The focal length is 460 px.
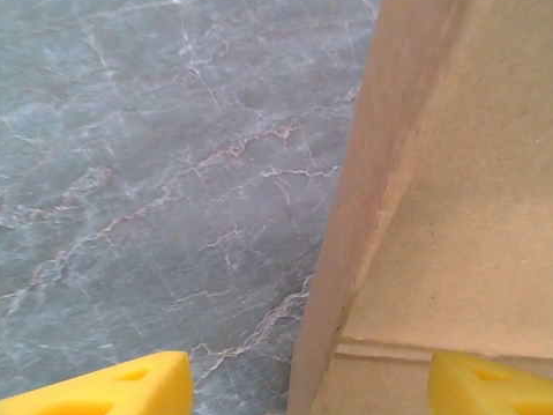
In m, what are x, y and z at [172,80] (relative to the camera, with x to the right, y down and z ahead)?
(-0.048, -0.059, 0.214)

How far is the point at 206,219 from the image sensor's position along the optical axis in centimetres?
19.2

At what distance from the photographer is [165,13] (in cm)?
22.8

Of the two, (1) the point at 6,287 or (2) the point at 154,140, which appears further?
(2) the point at 154,140

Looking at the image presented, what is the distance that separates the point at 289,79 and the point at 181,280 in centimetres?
10.8

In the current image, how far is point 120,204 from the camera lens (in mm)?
191

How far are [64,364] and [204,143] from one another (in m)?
0.103

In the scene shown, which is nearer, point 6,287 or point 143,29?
point 6,287

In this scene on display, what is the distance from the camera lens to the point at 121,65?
215 millimetres

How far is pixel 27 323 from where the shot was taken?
0.172m

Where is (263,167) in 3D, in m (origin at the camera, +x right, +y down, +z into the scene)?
(-0.005, -0.018, 0.202)

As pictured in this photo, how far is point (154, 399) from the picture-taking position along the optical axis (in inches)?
2.99

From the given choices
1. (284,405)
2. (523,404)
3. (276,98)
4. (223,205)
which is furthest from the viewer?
(276,98)

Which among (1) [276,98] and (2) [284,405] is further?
(1) [276,98]

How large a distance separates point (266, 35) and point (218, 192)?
8.9 centimetres

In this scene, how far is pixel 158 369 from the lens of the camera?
0.082 m

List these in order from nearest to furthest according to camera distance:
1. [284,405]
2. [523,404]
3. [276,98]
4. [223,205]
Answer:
1. [523,404]
2. [284,405]
3. [223,205]
4. [276,98]

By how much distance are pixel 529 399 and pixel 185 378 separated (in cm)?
6.3

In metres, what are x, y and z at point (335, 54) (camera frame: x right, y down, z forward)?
(0.030, -0.077, 0.228)

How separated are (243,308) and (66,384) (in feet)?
0.345

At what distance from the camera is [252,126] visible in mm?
209

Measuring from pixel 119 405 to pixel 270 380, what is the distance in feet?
0.357

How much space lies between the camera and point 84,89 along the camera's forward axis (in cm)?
20.9
